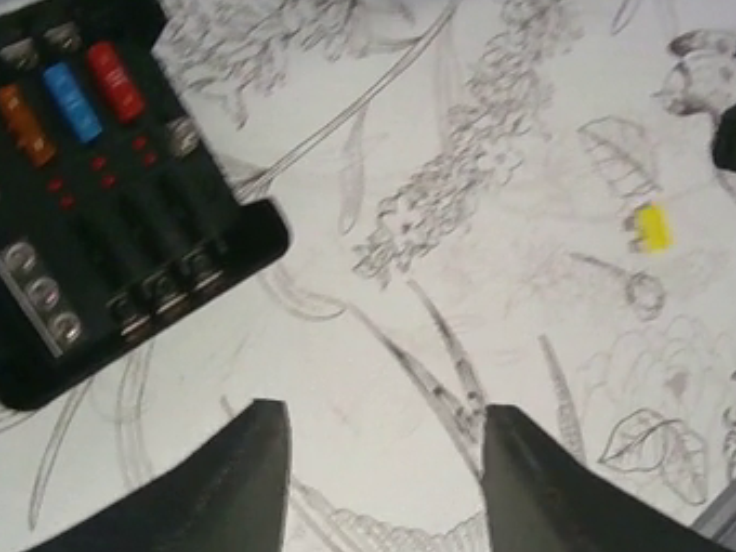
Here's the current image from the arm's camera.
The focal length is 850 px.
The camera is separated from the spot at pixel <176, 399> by 252 millimeters.
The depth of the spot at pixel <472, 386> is 306 millimeters.
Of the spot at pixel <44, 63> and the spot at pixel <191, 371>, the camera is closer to the spot at pixel <44, 63>.
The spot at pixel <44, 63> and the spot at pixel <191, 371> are 95 millimeters apart.
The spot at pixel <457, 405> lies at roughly 302 millimeters from the camera.
